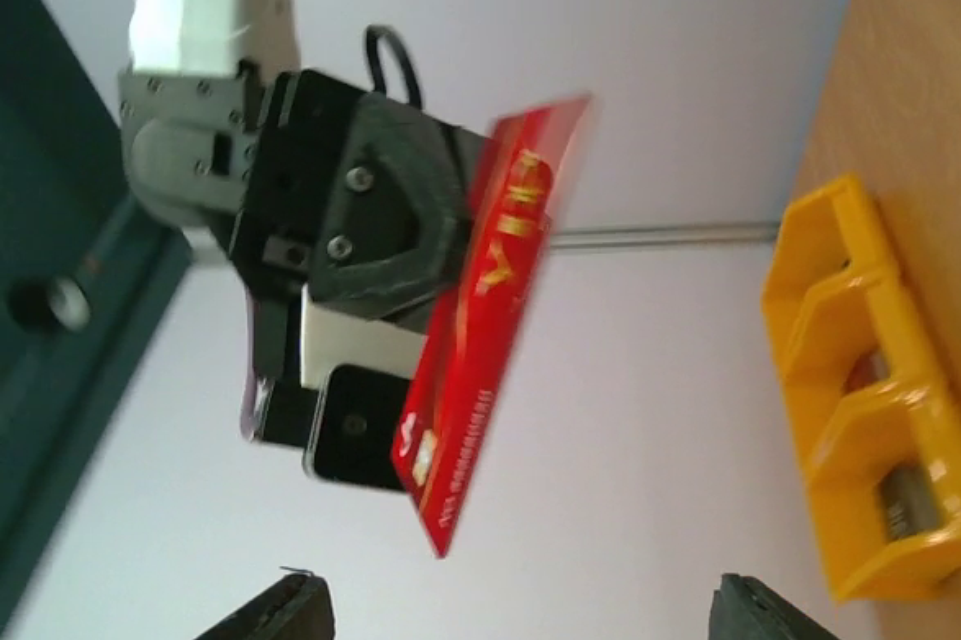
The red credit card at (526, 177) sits 7.6 cm from the gripper's fingertips.
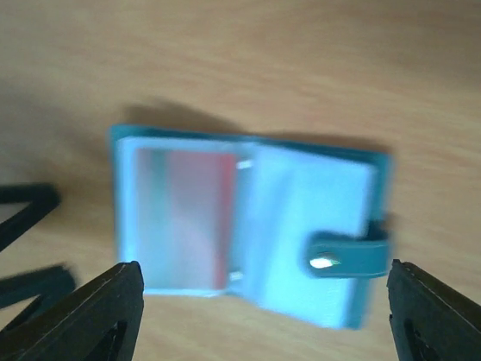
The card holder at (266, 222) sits 9.8 cm from the gripper's fingertips.
